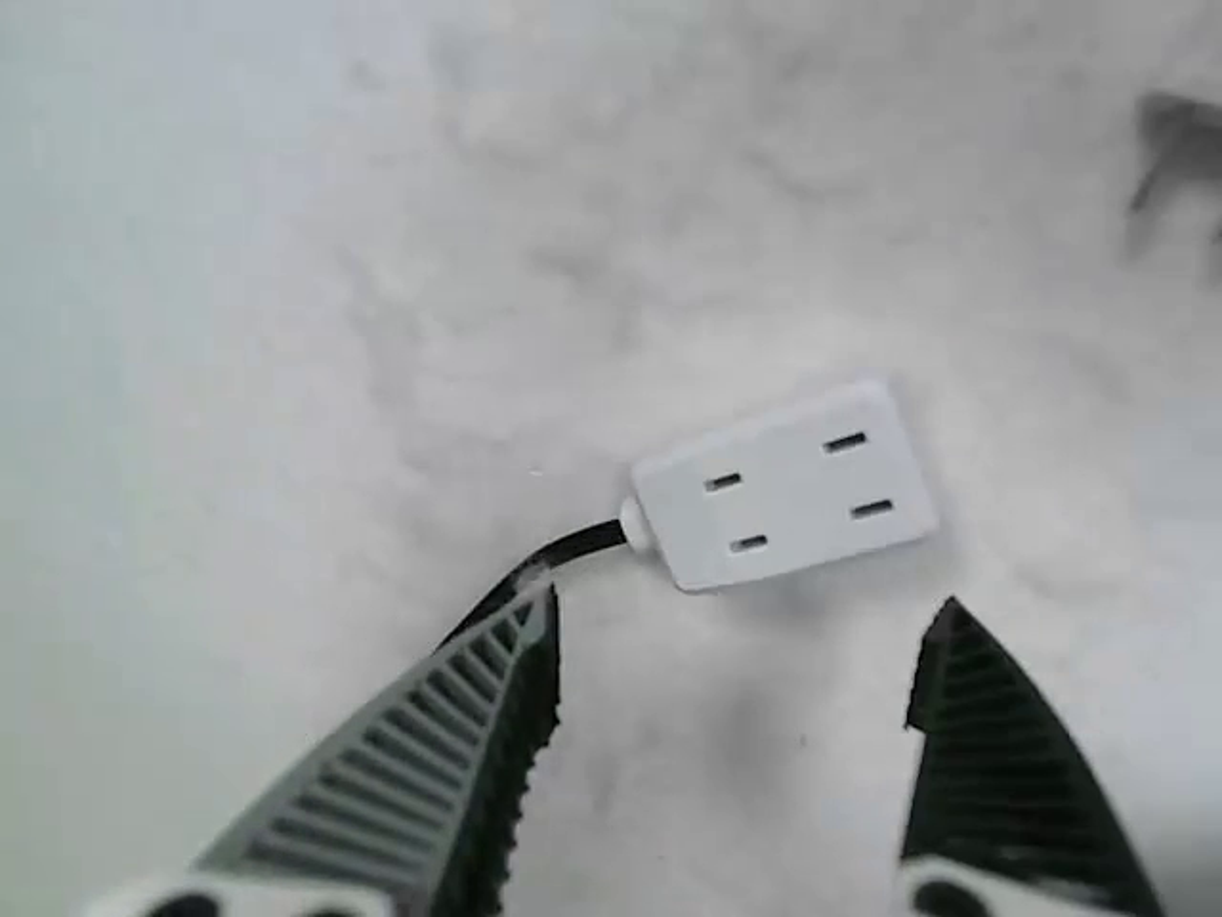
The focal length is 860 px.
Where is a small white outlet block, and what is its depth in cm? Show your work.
Location: (783, 488)
Edges: (652, 538), (913, 451)
Span in the image = √((913 − 652)² + (538 − 451)²) = 275 px
True span ≈ 4.7 cm
Depth = focal length × true span / span in the image = 860 × 4.7 / 275 = 14.7 cm
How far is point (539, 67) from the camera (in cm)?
16.0
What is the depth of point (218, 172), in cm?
19.5
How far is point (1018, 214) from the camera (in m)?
0.136
